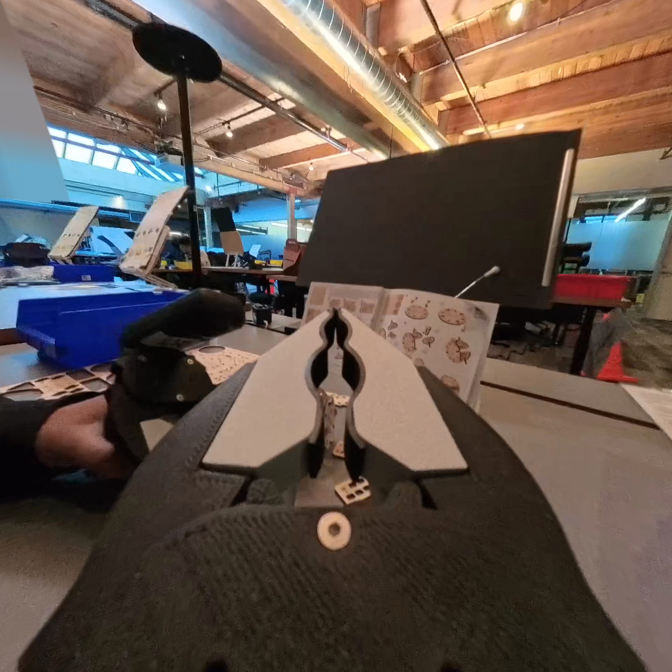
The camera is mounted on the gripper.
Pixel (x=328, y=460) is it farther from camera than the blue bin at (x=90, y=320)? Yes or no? No.
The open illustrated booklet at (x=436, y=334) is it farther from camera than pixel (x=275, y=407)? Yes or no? Yes.
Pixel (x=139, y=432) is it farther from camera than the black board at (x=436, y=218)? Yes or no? No.
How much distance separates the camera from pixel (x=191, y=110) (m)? That's 4.650 m.
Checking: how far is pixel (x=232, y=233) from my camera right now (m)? Close to 2.855 m.
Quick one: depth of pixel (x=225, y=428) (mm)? I'd estimate 73 mm.
